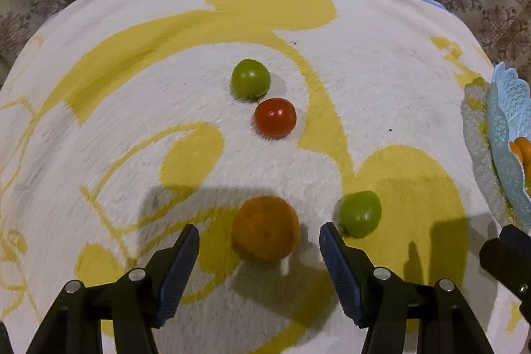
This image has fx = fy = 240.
If the image were flipped so that left becomes right, which side of the green fruit near x=360, y=208 would the orange near x=264, y=227 be on, right or left?
right
Should a gripper that must stay clear of the orange near x=264, y=227 avoid moving right from the green fruit near x=360, y=208, as seen by the camera?
no
A caption banner slides in from one edge of the photo. From which edge, top or bottom, must it come to cover the orange near x=264, y=227 before the red fruit near x=275, y=114?
bottom
